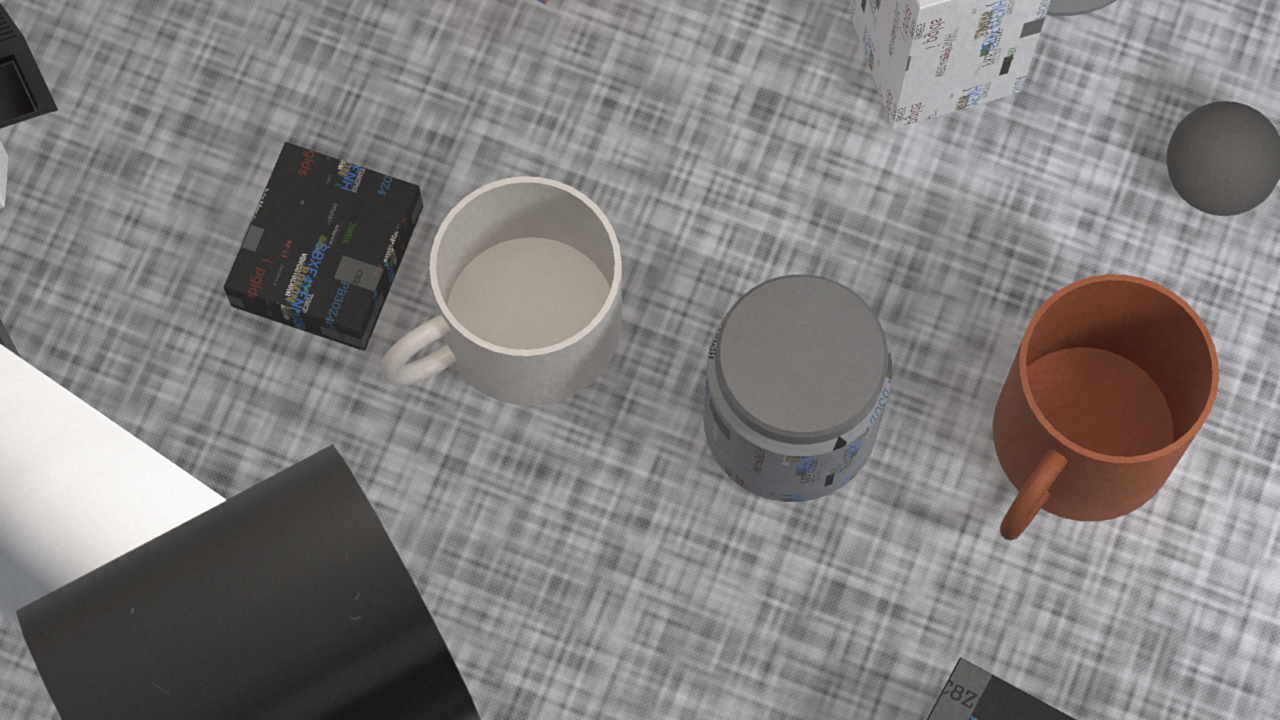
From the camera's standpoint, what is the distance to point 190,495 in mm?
666

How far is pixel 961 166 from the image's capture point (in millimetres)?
1404

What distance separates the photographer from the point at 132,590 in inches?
24.02

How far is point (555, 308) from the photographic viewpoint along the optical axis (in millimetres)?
1375

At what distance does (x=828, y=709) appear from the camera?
1.315 m

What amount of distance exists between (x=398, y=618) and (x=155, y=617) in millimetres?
53

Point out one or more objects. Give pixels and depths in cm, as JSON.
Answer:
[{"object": "box", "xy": [324, 246], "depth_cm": 135.7}, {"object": "jar", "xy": [796, 388], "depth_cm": 125.7}]

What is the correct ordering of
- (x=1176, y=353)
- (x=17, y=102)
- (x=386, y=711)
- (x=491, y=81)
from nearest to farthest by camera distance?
1. (x=386, y=711)
2. (x=17, y=102)
3. (x=1176, y=353)
4. (x=491, y=81)

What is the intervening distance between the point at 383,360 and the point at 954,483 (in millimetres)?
283

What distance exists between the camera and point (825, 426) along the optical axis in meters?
1.251

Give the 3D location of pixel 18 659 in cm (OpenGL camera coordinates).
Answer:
(-29.5, -14.2, -132.2)

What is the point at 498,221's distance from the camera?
53.46 inches

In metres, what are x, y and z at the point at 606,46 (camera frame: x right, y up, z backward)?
(-0.017, 0.161, -1.424)

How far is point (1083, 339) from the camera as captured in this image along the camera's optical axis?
1.357 meters

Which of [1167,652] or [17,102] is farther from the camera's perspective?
[1167,652]

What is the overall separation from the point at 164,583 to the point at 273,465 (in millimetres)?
747

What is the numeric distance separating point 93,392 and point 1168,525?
1.732 feet

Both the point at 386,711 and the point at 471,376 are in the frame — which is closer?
the point at 386,711
